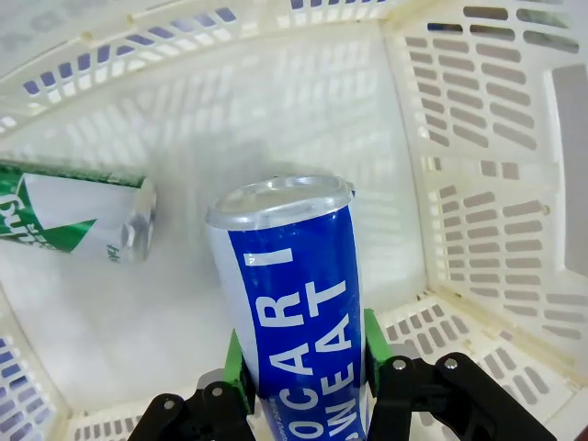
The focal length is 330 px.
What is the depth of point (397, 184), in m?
0.257
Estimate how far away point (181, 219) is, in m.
0.213
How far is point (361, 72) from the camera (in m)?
0.227
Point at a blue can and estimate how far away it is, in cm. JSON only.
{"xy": [294, 293], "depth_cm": 10.0}
